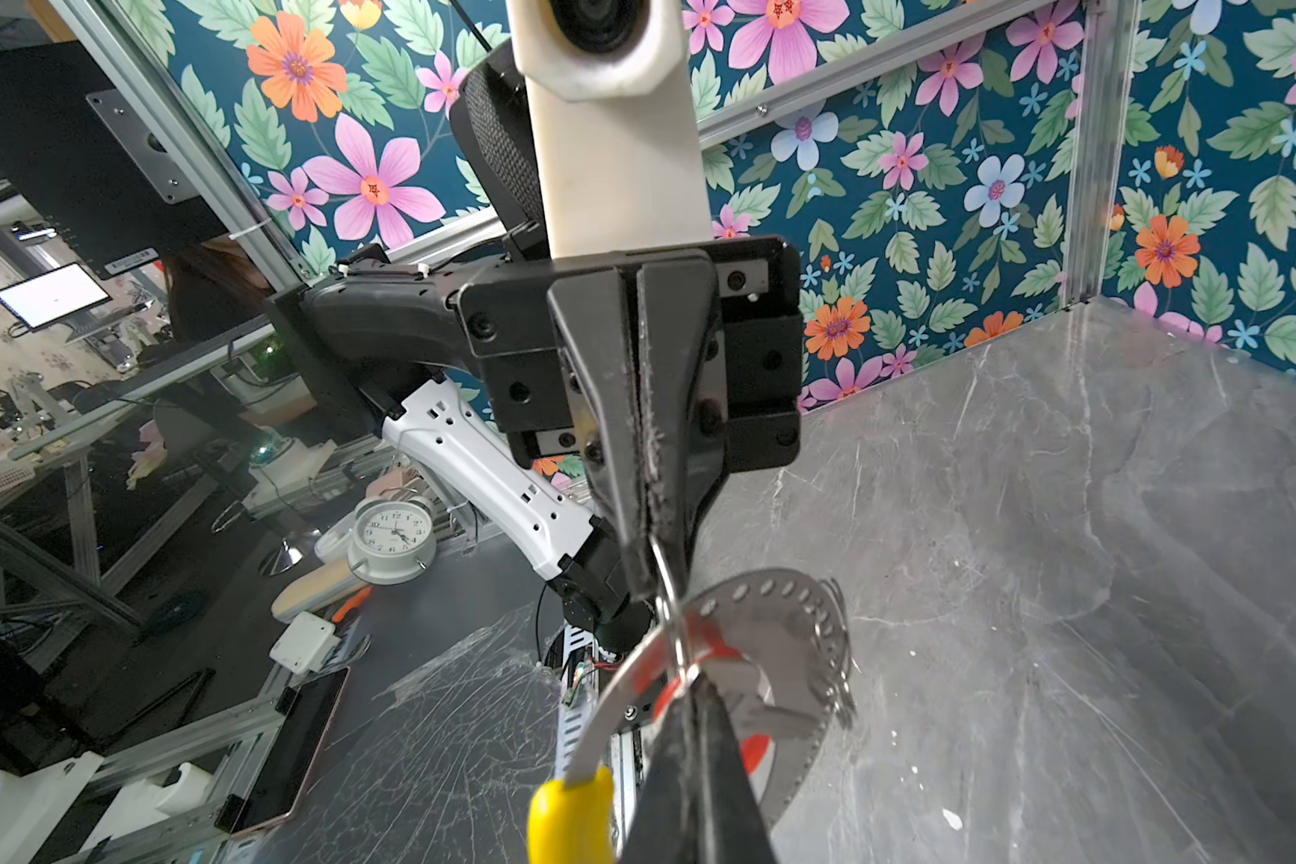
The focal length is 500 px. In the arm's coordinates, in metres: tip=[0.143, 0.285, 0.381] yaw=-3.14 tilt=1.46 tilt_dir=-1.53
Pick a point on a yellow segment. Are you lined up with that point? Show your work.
Yellow segment: at (572, 805)
Going straight down, the gripper lands: below the image
Offset right in the image ≈ -0.020 m
Offset up in the image ≈ -0.012 m, after correcting for the viewing angle (in raw pixels, the point is above the landing spot)
Image right, in the arm's axes = (cos(yaw), sin(yaw)) = (cos(-3.14), sin(-3.14)) = (-1.000, -0.002)
Image up, in the arm's axes = (-sin(yaw), cos(yaw)) = (0.002, -1.000)
Move = offset right × image right + offset up × image up = -0.020 × (-1.000, -0.002) + (-0.012) × (0.002, -1.000) = (0.020, 0.012) m
Target = tip + move = (0.143, 0.285) + (0.020, 0.012) = (0.163, 0.297) m
Length of the move = √(0.020² + 0.012²) = 0.023 m
Lined up (within 0.02 m)? 0.023 ≥ 0.02, so no
